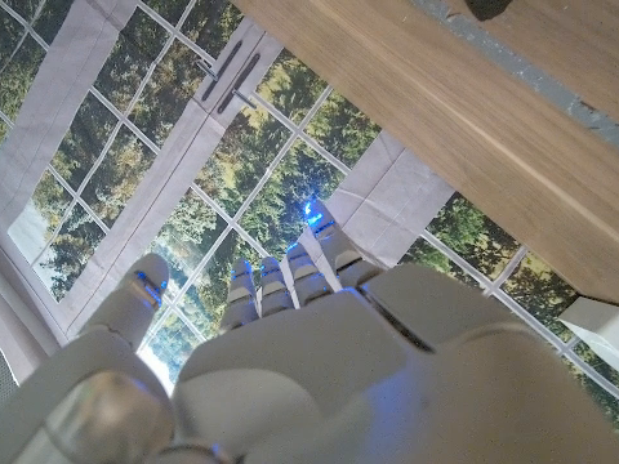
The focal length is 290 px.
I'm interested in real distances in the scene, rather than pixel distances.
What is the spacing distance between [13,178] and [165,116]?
0.44m

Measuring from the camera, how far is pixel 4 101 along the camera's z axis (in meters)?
0.62

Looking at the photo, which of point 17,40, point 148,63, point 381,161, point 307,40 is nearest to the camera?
point 307,40

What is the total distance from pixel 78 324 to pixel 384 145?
2.302 feet

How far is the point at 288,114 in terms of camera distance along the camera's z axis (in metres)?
0.53

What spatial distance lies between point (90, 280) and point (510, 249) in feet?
2.56

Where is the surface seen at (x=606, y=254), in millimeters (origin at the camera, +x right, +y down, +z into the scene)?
(307, 23, 358)

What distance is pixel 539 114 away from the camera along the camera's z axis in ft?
0.88

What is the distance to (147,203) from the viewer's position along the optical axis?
0.55m

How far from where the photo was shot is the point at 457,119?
348 millimetres

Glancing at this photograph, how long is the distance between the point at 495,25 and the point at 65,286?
2.599 ft

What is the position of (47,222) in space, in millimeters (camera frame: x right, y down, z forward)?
(-609, -21, 584)

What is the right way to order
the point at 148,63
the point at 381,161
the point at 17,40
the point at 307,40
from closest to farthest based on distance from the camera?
1. the point at 307,40
2. the point at 381,161
3. the point at 148,63
4. the point at 17,40

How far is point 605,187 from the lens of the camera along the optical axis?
28.3 cm

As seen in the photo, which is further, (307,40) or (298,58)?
(298,58)

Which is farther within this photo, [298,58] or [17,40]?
[17,40]

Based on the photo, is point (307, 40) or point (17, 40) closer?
point (307, 40)

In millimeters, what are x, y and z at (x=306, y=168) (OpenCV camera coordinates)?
(-10, -104, 521)

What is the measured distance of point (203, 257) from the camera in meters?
0.53

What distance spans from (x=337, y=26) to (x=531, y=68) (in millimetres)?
215

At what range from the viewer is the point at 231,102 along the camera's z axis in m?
0.54

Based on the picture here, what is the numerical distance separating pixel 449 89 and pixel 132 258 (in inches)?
23.05

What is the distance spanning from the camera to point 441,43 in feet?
0.90
